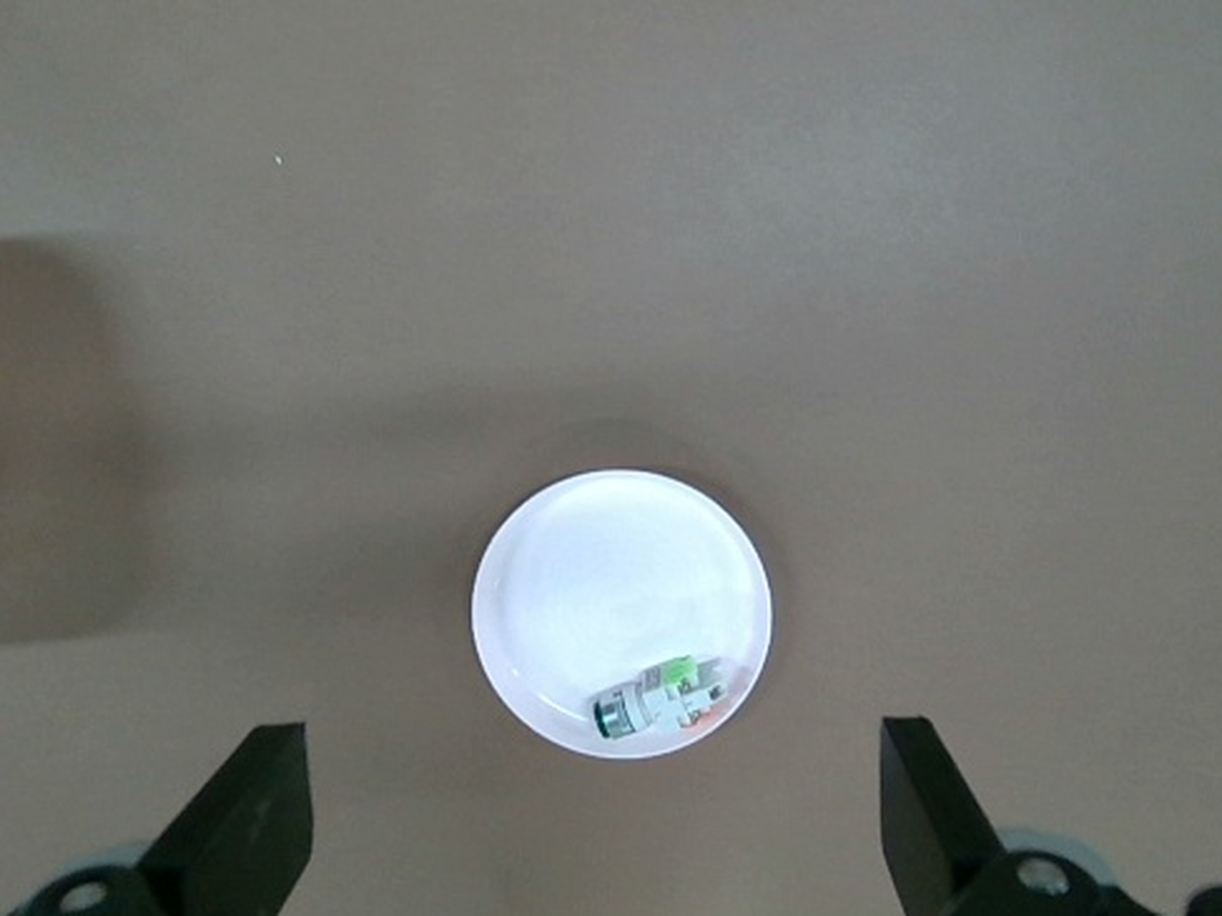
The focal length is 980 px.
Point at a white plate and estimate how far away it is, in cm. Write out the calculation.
Position in the image: (621, 570)
Opposite edges: (472, 613), (769, 613)
Size in pixels = 769 − 472 = 297 px
True size ≈ 18.1 cm
Distance = focal length × true size / size in pixels = 980 × 18.1 / 297 = 59.7 cm
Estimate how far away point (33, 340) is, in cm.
59.8
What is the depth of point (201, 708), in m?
0.62
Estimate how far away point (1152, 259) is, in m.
0.57
